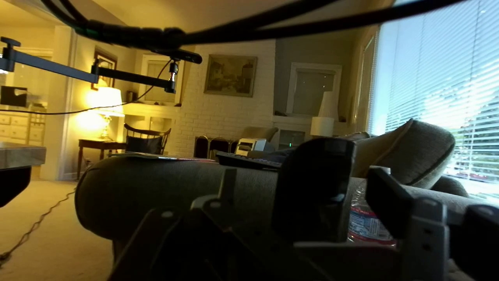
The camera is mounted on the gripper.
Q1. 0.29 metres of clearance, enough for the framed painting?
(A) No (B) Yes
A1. A

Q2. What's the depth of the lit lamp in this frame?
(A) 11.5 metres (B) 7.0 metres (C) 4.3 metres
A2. C

